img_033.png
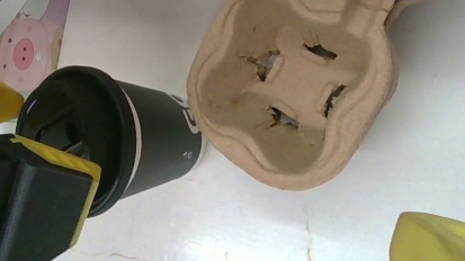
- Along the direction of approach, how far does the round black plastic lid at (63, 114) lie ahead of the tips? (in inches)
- 5.4 inches in the pointing direction.
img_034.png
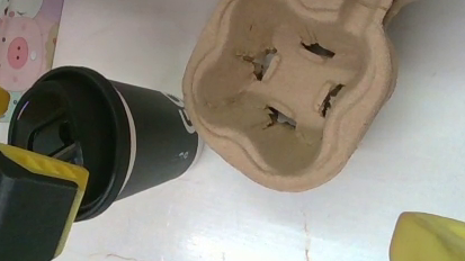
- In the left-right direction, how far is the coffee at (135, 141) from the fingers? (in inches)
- I'd say 0.8 inches to the left.
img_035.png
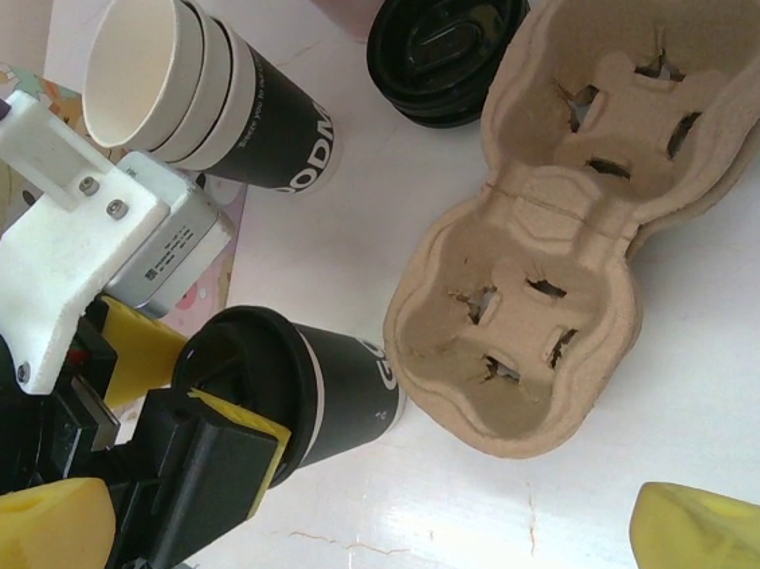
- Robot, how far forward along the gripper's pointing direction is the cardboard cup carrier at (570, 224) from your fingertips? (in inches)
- Roughly 5.6 inches ahead of the tips.
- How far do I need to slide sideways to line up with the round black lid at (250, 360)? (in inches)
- Estimate: 2.0 inches to the left.
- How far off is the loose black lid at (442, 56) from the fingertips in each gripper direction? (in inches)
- 1.6 inches to the right, 2.8 inches up and 10.4 inches forward from the fingertips.
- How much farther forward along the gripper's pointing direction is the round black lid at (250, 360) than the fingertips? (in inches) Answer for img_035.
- About 4.9 inches along the axis.
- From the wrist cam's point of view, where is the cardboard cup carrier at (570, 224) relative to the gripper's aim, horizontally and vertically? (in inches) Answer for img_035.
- Slide 3.2 inches to the right and 0.4 inches up.
